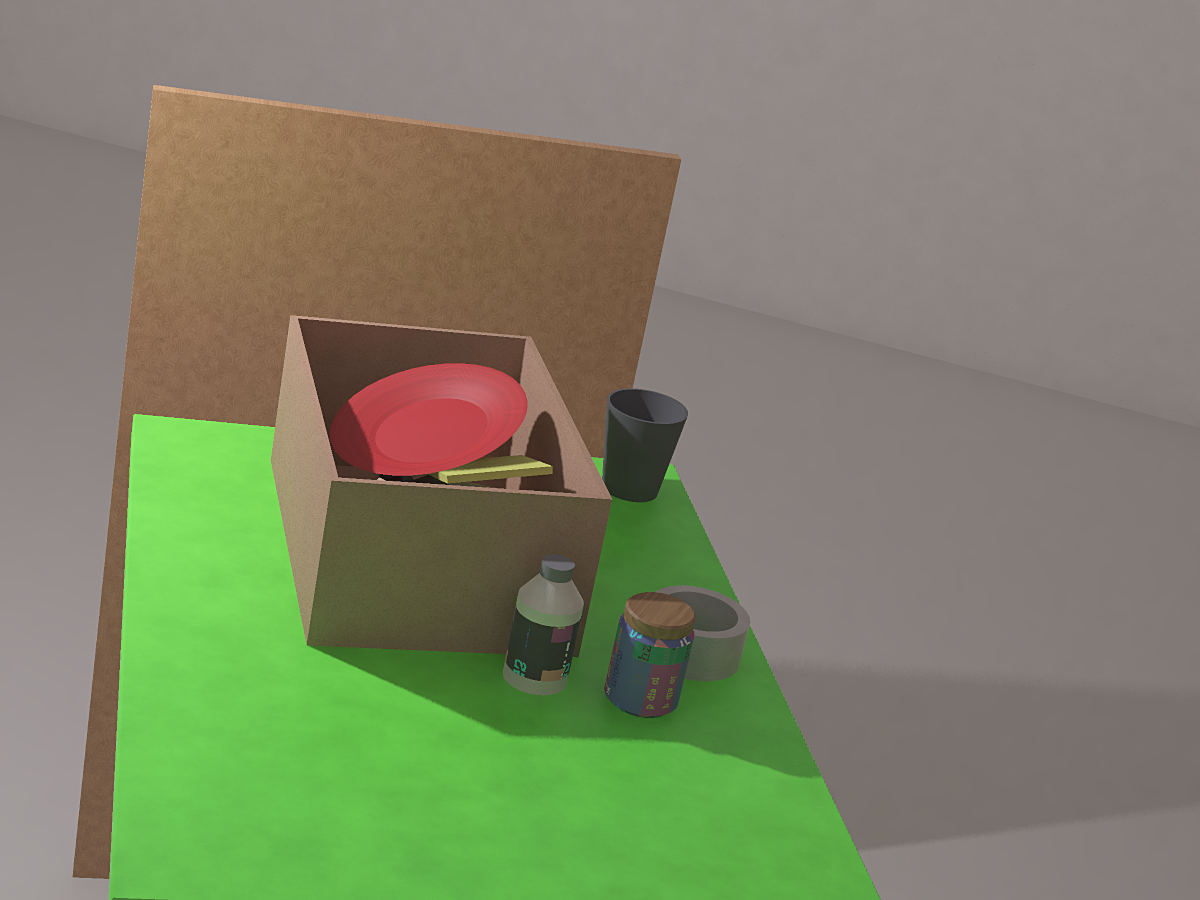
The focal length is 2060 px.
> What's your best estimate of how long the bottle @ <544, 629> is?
0.13 m
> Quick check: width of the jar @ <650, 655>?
0.07 m
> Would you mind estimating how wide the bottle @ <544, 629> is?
0.06 m
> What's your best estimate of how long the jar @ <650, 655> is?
0.11 m
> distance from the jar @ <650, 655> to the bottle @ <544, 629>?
0.10 m
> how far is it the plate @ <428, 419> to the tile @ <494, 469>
0.14 m
